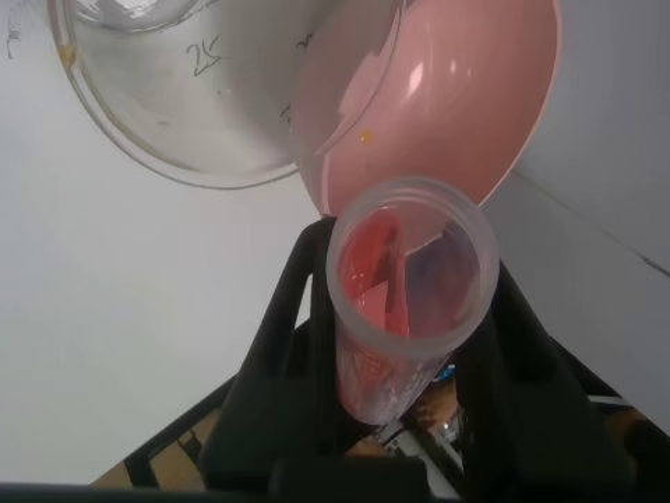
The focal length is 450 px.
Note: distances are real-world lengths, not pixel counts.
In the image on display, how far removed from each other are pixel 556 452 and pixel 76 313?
24.9 centimetres

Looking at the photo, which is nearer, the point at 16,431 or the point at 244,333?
the point at 16,431

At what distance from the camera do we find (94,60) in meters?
0.178

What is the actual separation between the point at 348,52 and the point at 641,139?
23.0 cm

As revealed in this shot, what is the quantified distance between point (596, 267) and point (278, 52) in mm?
352

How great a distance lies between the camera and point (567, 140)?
0.347 metres

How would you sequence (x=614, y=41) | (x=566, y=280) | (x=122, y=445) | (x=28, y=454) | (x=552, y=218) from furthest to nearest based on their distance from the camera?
1. (x=566, y=280)
2. (x=552, y=218)
3. (x=122, y=445)
4. (x=28, y=454)
5. (x=614, y=41)

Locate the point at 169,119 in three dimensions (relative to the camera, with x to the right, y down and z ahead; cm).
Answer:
(-7.5, -6.0, 20.9)

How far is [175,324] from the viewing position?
29.7 cm

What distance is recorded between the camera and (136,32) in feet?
0.588

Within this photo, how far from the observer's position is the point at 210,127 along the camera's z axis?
223 millimetres

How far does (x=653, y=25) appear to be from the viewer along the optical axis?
23.9 centimetres

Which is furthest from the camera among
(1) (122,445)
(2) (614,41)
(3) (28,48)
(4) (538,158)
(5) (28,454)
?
(4) (538,158)

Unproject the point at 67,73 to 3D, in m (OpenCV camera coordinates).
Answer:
(-0.101, -0.067, 0.175)

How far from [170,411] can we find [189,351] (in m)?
0.065

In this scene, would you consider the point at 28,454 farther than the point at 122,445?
No

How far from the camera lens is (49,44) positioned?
0.166m

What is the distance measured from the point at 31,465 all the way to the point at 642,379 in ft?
1.782

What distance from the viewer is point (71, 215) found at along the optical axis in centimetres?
21.1

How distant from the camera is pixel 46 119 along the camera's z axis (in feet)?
0.593

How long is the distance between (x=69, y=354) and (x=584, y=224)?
40.3cm

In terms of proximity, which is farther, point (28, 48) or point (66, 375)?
point (66, 375)

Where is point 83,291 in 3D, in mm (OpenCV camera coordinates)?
(-131, 21, 239)
